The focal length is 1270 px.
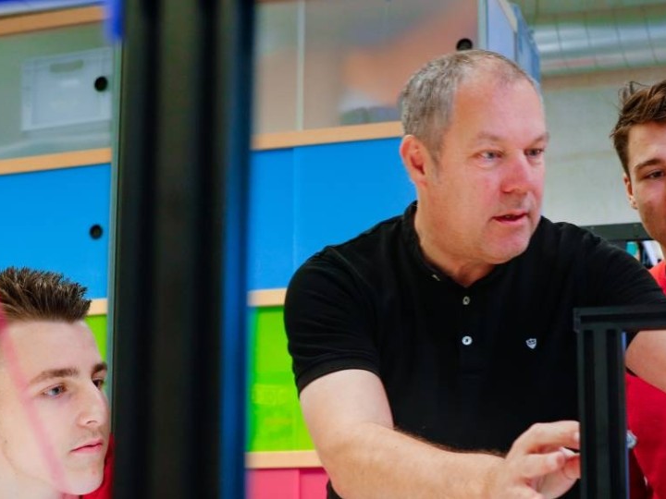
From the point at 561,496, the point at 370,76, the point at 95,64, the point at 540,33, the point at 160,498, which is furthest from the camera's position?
the point at 540,33

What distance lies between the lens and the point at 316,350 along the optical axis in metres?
0.95

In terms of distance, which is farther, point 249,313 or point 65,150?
point 65,150

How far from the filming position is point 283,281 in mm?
1339

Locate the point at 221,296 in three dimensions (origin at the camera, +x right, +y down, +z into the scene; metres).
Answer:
(-0.05, 0.02, 0.60)

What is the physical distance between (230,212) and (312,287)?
0.39m

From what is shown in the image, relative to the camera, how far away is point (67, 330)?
3.89 feet

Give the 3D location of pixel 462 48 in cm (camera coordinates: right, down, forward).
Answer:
(15, -23, 145)

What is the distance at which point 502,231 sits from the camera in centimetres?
89

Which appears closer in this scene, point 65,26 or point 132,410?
point 132,410

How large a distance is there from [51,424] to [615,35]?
6.81ft

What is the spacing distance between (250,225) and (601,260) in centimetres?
40

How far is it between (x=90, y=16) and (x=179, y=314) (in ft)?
4.65

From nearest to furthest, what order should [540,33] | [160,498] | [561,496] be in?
[160,498]
[561,496]
[540,33]

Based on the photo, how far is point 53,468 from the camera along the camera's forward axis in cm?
121

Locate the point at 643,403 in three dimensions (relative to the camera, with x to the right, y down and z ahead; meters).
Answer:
(0.26, 0.13, 1.03)

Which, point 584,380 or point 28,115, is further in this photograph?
point 28,115

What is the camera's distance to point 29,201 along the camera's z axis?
7.58 feet

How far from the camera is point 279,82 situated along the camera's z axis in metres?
1.41

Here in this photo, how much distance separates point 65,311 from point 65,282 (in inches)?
1.7

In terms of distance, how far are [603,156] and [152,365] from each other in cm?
212

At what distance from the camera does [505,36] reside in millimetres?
1547

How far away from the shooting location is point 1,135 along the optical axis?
2364mm
